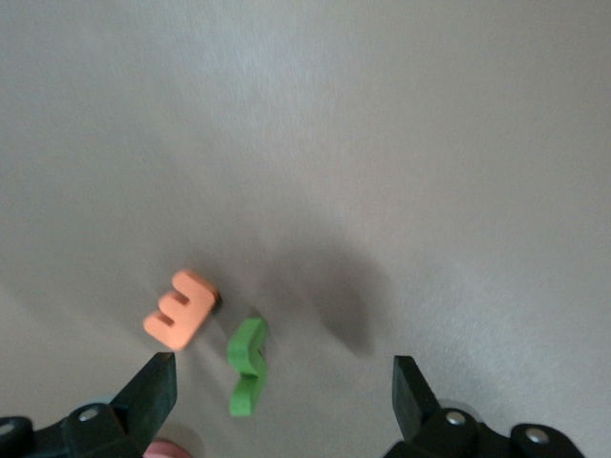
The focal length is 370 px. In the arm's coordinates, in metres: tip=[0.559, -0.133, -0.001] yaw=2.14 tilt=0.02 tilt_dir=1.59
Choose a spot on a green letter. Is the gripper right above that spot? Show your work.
Green letter: pixel (246, 366)
Spot straight below the gripper: (285, 367)
Error right in the picture ≈ -0.014 m
Error up in the picture ≈ 0.013 m
Picture right, in the arm's axes = (cos(yaw), sin(yaw)) = (cos(2.14), sin(2.14)) = (-0.539, 0.842)
Picture up, in the arm's axes = (-sin(yaw), cos(yaw)) = (-0.842, -0.539)
Move = error right × picture right + error up × picture up = -0.014 × (-0.539, 0.842) + 0.013 × (-0.842, -0.539) = (-0.003, -0.019) m
Target = tip + move = (0.559, -0.133) + (-0.003, -0.019) = (0.556, -0.152) m
Length of the move = √((-0.003)² + (-0.019)²) = 0.019 m
Lined up (within 0.02 m)? 0.019 < 0.02, so yes
